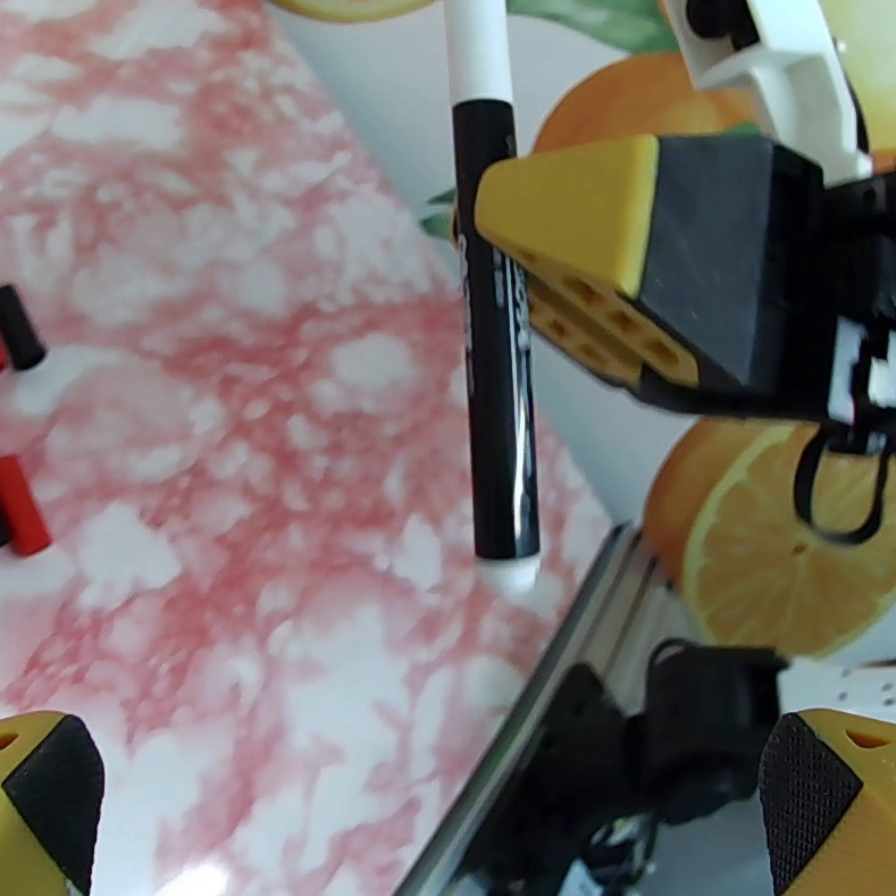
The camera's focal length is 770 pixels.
What is the two-direction offset between the gripper axis and the white cap at (479, 69)?
A. 2 centimeters left and 7 centimeters up
B. 2 centimeters right and 7 centimeters down
C. 2 centimeters right and 7 centimeters up
D. 2 centimeters left and 7 centimeters down
Answer: C
What's the camera's distance to the white cap at (479, 69)?
A. 6 centimeters
B. 10 centimeters
C. 17 centimeters
D. 4 centimeters
Answer: C
